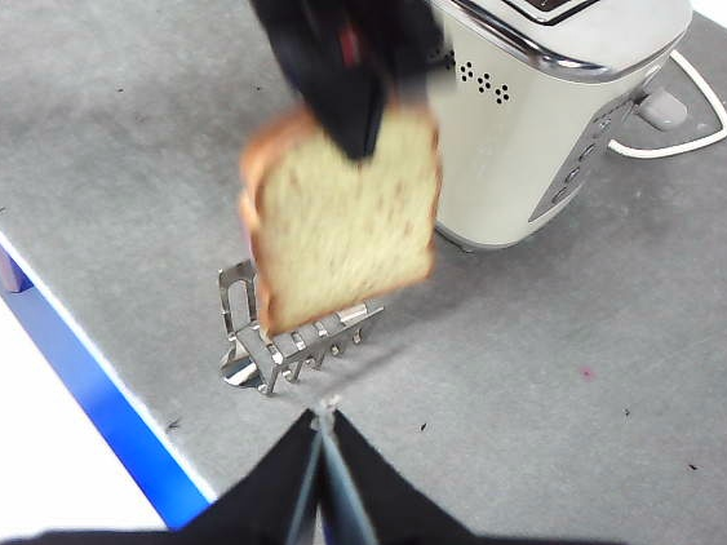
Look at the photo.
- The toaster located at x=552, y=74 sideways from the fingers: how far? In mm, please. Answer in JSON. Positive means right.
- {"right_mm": 122}
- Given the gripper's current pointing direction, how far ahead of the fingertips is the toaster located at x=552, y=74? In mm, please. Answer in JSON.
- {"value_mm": 232}
